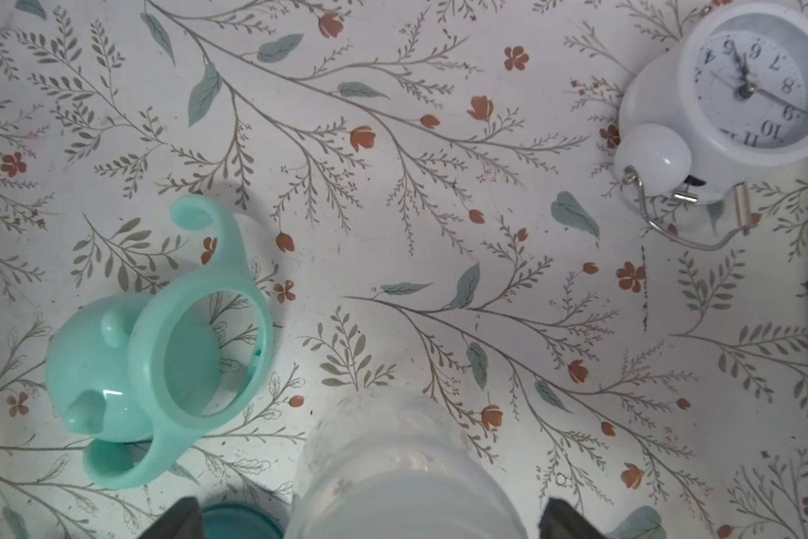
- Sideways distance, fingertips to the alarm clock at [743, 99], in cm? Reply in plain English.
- The lateral move that lines the hand up with the alarm clock at [743, 99] is 19.0 cm right.
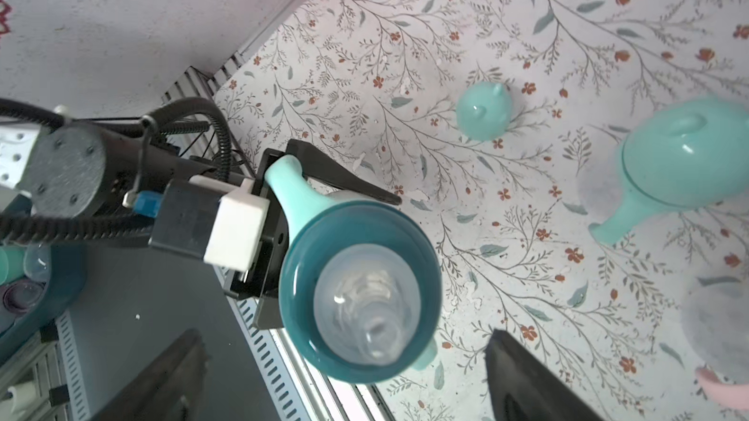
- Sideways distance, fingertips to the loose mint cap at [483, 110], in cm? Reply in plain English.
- The lateral move that lines the hand up with the loose mint cap at [483, 110] is 16.2 cm right.
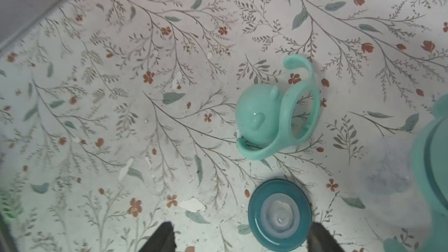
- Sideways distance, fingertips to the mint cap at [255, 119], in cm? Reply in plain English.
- The lateral move that lines the hand up with the mint cap at [255, 119] is 1.4 cm right.
